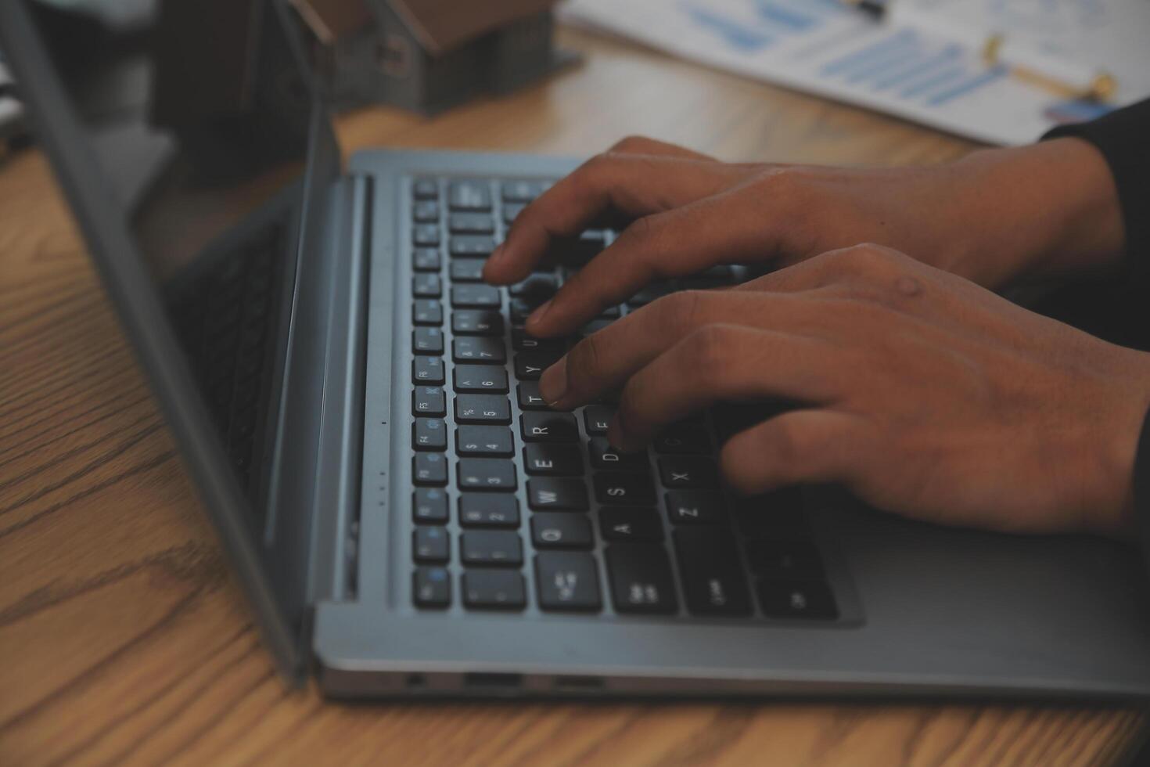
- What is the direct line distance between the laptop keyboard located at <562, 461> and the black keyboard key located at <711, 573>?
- 5.8 cm
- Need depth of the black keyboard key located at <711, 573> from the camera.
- 40.6 cm
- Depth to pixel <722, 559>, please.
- 41.0 cm
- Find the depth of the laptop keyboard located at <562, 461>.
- 43.5 cm
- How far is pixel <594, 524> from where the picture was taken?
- 41.7 cm
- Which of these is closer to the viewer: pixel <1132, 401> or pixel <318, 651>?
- Pixel <318, 651>
